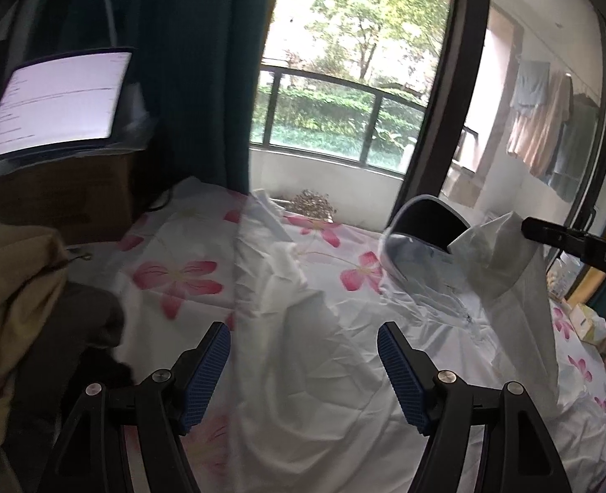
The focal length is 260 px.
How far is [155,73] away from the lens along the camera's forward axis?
0.911 feet

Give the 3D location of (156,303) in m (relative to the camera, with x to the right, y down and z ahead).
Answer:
(-0.151, 0.058, 0.229)

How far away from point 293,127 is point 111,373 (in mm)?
1863

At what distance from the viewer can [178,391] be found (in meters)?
0.065

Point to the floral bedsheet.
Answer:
[175,276]

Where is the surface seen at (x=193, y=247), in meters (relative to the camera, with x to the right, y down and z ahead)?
(-0.144, 0.001, 0.316)

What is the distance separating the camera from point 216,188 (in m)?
0.408

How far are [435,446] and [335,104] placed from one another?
192.9cm

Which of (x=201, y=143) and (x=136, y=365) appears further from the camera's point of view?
(x=201, y=143)

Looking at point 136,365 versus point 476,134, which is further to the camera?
point 476,134

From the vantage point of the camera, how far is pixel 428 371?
75 millimetres

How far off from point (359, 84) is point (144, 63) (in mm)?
1683

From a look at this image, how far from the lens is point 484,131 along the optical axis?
1.574 m

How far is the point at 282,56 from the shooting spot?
143.0cm

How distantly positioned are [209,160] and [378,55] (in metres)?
1.773

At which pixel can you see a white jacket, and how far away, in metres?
[349,359], 0.213 metres

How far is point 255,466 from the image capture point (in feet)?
0.387

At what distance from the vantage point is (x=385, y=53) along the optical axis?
1.414m

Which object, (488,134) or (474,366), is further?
(488,134)
